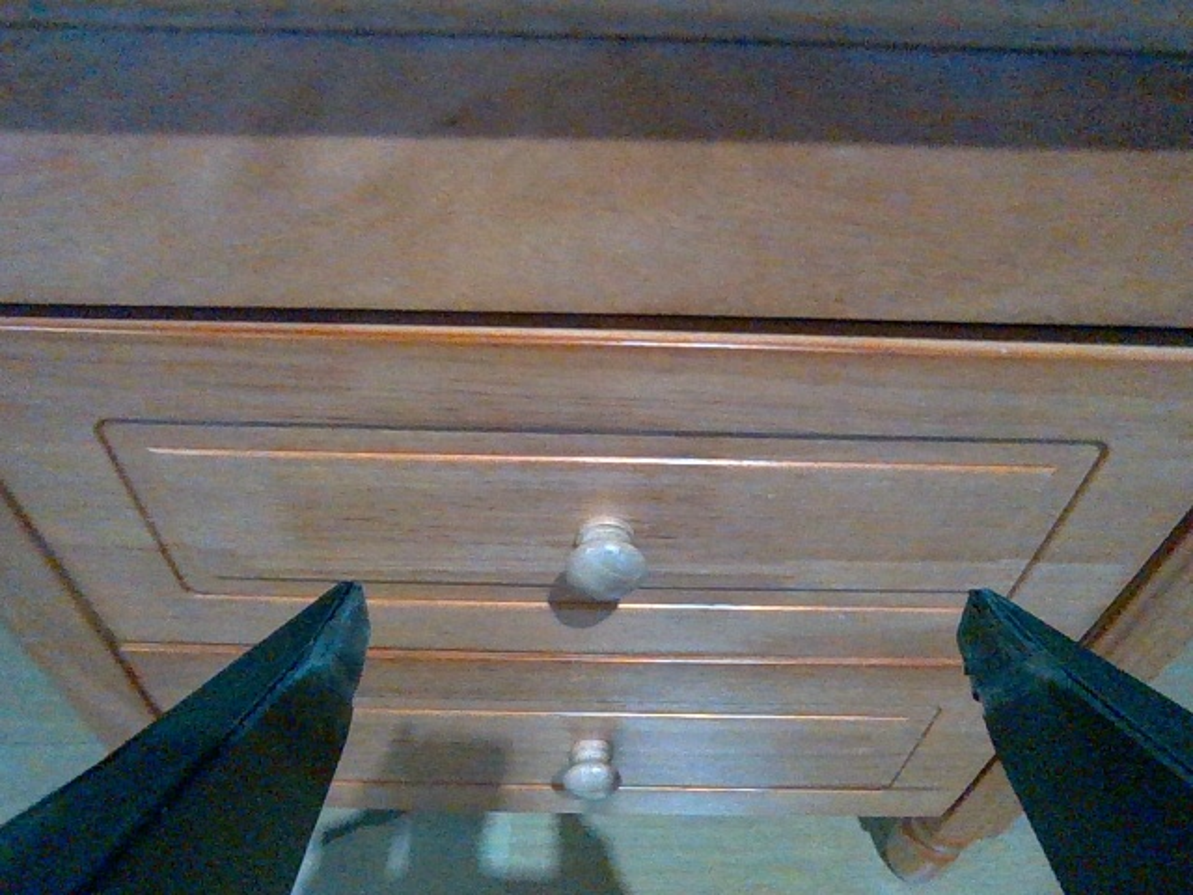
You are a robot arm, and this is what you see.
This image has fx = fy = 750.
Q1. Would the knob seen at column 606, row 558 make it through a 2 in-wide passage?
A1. yep

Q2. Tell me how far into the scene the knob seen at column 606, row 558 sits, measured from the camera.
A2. The knob seen at column 606, row 558 has a depth from the camera of 23 cm.

